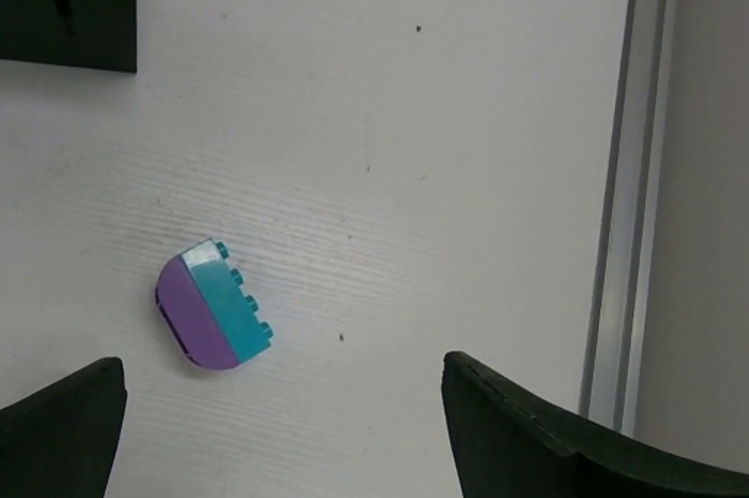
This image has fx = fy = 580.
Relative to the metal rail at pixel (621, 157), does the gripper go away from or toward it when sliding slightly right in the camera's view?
toward

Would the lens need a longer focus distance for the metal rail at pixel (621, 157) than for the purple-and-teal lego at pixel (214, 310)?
yes

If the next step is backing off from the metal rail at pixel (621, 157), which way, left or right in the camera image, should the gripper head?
left

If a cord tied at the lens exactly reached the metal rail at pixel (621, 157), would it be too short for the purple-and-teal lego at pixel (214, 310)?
no

